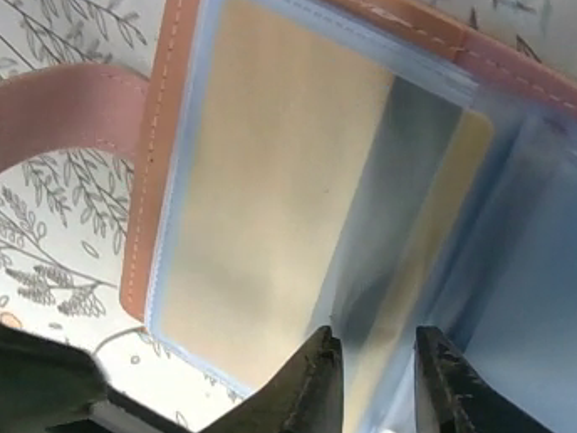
Need depth of pixel (337,388) from the camera.
13.8 cm
Estimate the camera's range to pixel (364,81).
13.3 cm
At what distance from the camera does pixel (89,148) appear?
17.6 cm
Based on this photo, what's the distance between pixel (277,232) and pixel (364,81)?
3.9 cm
I want to know how far pixel (493,78) is from the camera.
12.1 cm
